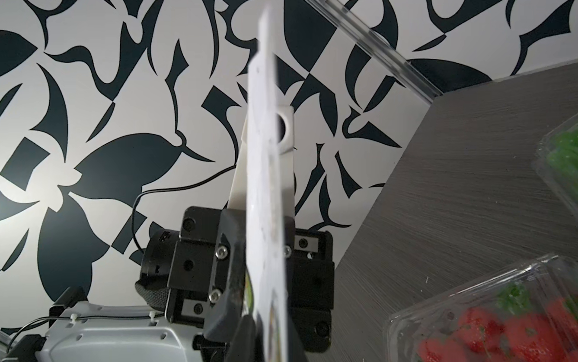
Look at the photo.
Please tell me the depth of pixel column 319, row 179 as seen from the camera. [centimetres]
74.7

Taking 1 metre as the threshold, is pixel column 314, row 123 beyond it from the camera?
No

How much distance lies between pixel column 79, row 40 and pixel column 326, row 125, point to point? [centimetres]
59.1

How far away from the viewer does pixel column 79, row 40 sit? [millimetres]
586

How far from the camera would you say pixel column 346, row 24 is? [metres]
0.700

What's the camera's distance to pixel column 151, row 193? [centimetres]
65.6

